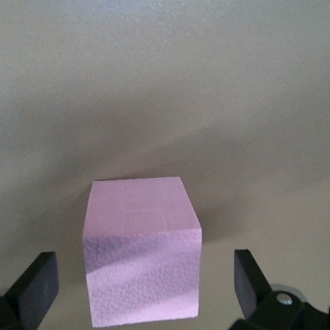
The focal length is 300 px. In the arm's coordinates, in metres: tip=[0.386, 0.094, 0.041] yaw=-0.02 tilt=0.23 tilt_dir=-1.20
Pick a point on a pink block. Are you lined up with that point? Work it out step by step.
Pink block: pixel (141, 260)
Where the gripper would land: (146, 254)
Offset right in the picture ~ -0.003 m
Offset up in the picture ~ 0.009 m
Picture right, in the arm's axes = (cos(yaw), sin(yaw)) = (cos(-0.02), sin(-0.02)) = (1.000, -0.020)
Picture up, in the arm's axes = (-sin(yaw), cos(yaw)) = (0.020, 1.000)
Move = offset right * picture right + offset up * picture up = -0.003 * (1.000, -0.020) + 0.009 * (0.020, 1.000) = (-0.003, 0.009) m
Goal = tip + move = (0.386, 0.094) + (-0.003, 0.009) = (0.383, 0.103) m
Distance to move = sqrt((-0.003)**2 + 0.009**2) = 0.009 m
Lined up (within 0.02 m)? 0.009 < 0.02, so yes
